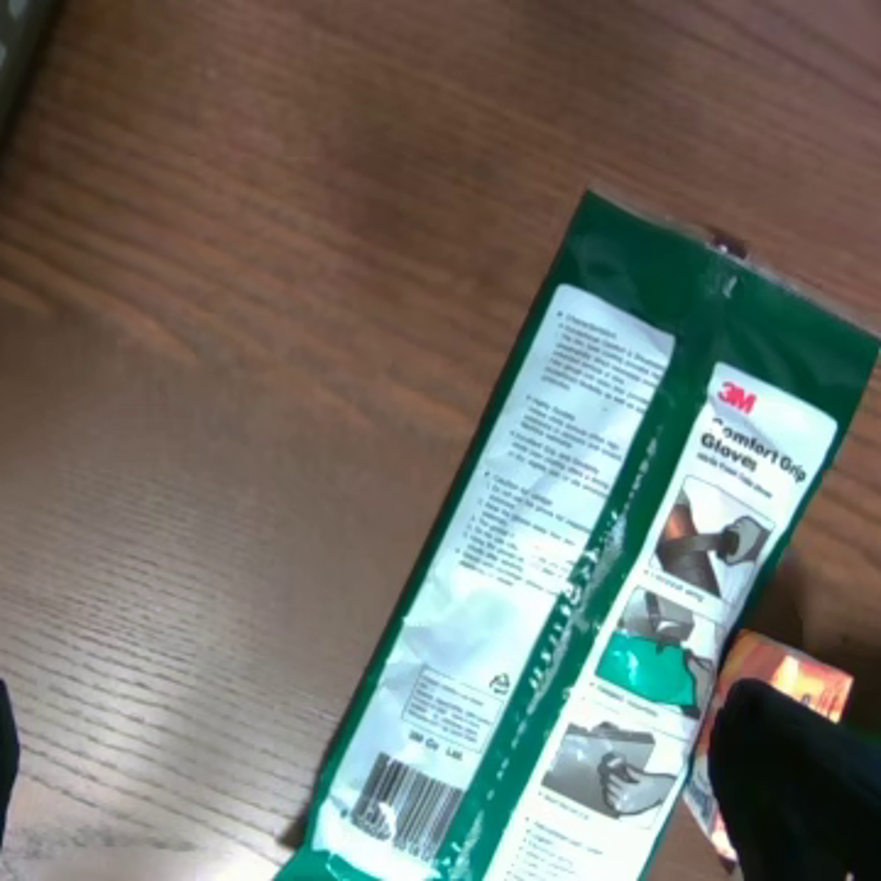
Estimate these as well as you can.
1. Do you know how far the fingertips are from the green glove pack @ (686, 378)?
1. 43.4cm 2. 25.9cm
2
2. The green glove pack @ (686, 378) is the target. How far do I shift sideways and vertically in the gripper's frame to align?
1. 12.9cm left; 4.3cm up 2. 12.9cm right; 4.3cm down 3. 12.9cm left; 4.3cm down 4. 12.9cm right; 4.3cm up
2
